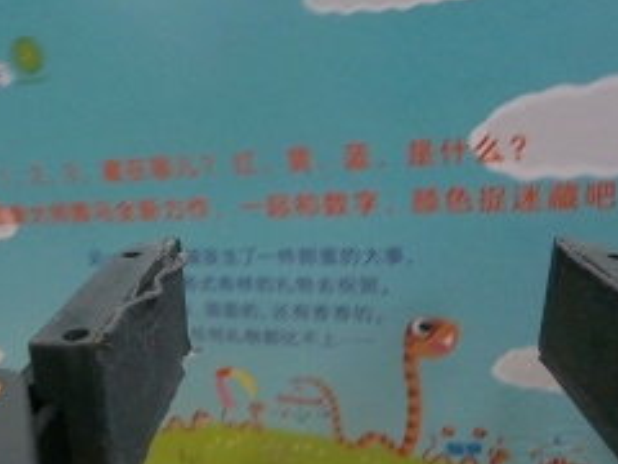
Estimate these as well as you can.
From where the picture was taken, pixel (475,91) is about 14.4 cm away.
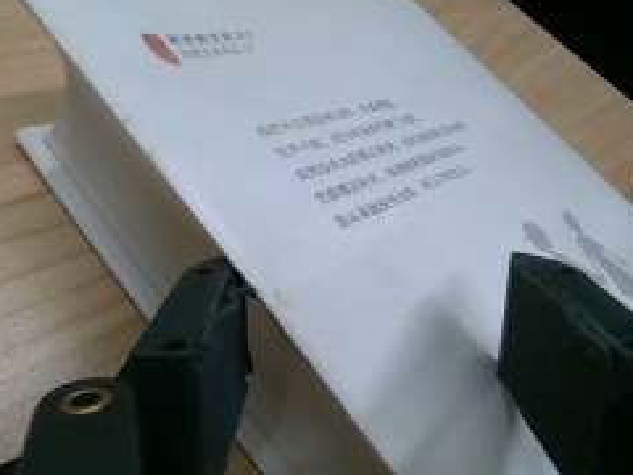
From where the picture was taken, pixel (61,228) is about 13.2 cm away.
